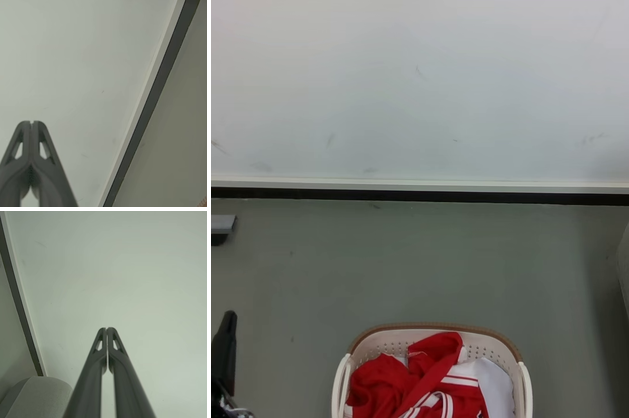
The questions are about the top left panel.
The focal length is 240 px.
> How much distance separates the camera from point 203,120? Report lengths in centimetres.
approx. 70.0 cm
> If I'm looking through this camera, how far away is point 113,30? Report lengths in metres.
approx. 0.697 m
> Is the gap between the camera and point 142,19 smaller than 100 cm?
yes
